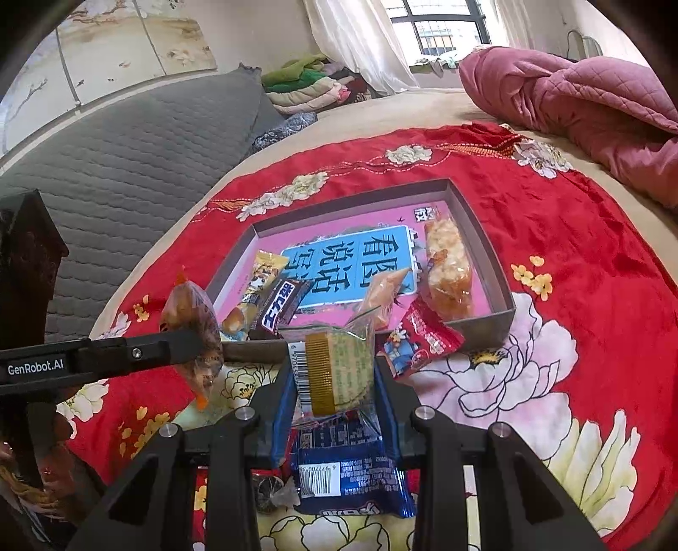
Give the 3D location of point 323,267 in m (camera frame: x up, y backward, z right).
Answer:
(0.033, -0.288, -0.014)

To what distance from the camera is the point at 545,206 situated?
23.6 centimetres

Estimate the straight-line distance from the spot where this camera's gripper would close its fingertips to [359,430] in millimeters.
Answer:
49

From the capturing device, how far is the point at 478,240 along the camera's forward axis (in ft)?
0.70

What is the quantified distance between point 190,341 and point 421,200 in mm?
311

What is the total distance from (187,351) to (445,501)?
0.447ft

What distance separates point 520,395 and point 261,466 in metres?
0.15

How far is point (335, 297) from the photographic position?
0.815 feet

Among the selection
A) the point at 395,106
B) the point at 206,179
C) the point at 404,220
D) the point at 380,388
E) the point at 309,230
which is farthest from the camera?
the point at 395,106

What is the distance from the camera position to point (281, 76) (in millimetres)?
1307

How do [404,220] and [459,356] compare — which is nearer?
[459,356]

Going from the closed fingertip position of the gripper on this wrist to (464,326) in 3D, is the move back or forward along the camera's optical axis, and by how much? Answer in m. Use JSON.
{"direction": "forward", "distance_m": 0.024}

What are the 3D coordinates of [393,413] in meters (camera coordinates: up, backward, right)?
(-0.039, -0.080, 0.019)

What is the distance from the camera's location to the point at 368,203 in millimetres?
336

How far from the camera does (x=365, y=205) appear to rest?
0.34 meters

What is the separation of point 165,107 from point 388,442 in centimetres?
124.4

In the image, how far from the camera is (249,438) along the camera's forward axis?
0.225 ft

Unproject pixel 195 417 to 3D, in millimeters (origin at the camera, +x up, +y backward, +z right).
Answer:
(-101, -176, -117)

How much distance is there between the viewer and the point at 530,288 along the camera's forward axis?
0.18 m

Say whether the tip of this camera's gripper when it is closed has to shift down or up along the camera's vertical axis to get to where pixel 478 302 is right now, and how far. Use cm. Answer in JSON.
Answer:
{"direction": "up", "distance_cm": 3.1}

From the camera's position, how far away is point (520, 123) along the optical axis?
1.491ft

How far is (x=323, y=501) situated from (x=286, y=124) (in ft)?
4.95

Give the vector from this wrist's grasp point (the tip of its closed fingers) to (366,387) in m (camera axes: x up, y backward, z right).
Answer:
(0.000, 0.029, 0.011)

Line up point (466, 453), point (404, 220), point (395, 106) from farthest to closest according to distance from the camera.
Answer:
1. point (395, 106)
2. point (404, 220)
3. point (466, 453)

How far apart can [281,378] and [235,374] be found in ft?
0.47

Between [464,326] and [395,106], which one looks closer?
[464,326]

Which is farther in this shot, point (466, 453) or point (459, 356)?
point (459, 356)
